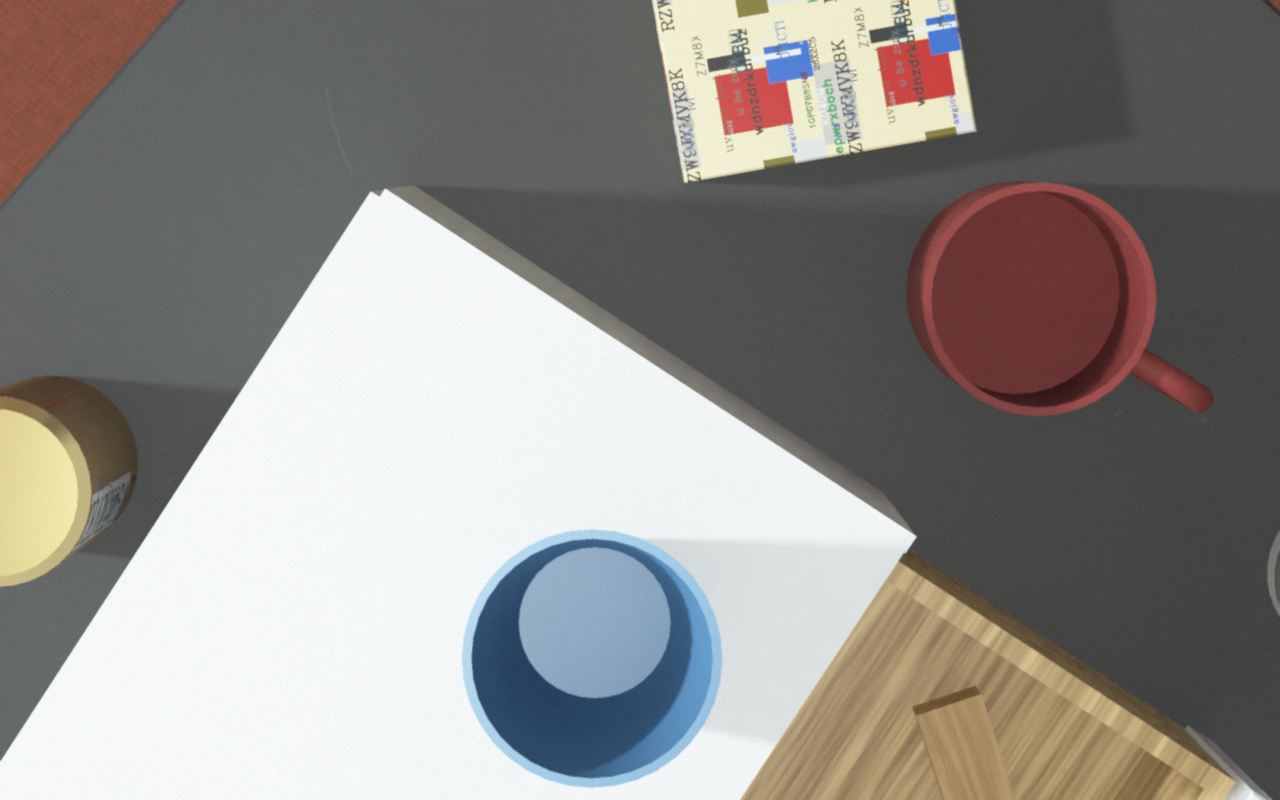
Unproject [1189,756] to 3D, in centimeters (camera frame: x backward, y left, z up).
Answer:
(-119.8, -19.0, -12.4)

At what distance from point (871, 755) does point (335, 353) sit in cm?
28.8

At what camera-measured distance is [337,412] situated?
115.4cm

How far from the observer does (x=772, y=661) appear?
116.0 centimetres

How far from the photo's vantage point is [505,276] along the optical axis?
1.150 m

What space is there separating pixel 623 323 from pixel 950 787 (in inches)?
8.35

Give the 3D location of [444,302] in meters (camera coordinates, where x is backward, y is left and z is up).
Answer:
(-1.151, 0.065, 0.032)

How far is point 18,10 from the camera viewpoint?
2083 millimetres

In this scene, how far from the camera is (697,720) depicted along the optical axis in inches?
42.25

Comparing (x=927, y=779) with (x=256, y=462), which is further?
(x=927, y=779)

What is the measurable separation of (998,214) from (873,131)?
0.068 m

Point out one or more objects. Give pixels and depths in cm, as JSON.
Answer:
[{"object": "mug", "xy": [1039, 300], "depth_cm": 130.3}]

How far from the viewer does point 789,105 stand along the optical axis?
1262 mm

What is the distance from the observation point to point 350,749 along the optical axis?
3.812 ft

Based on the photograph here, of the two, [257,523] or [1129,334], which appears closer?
[257,523]

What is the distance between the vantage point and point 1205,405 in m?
1.253

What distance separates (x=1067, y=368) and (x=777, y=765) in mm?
186
